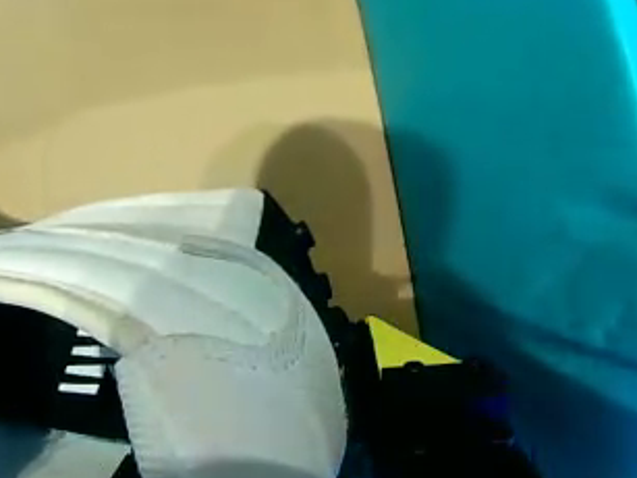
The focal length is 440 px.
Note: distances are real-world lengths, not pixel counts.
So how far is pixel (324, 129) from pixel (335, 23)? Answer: The distance is about 5cm.
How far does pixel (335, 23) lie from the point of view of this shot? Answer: 18cm from the camera.
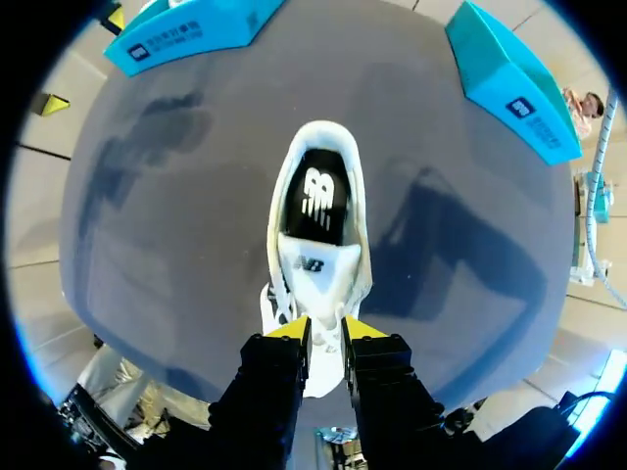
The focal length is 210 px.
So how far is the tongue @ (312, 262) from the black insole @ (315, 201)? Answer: The distance is about 8cm.
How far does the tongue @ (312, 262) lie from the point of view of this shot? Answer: 14cm from the camera.
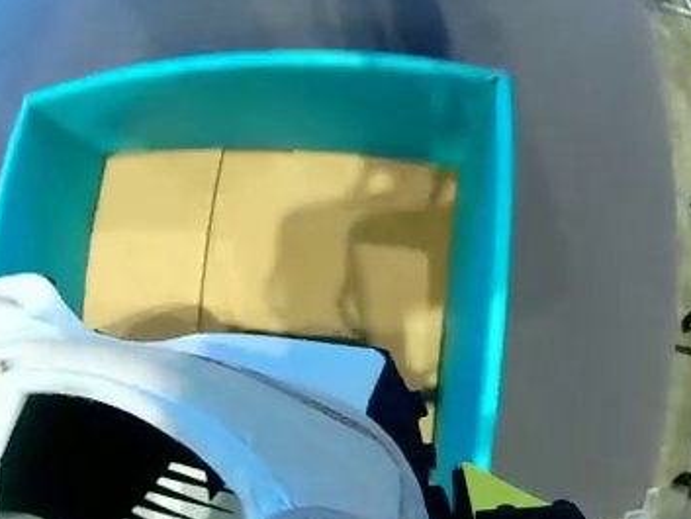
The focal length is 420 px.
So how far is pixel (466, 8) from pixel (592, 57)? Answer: The distance is about 15cm.
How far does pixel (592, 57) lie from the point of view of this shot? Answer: 36cm from the camera.
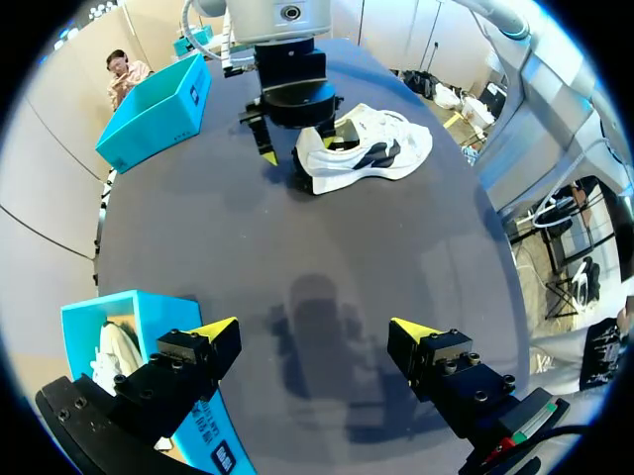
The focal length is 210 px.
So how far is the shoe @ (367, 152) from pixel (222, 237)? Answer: The distance is about 27cm.
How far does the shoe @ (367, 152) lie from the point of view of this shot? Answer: 30cm from the camera.
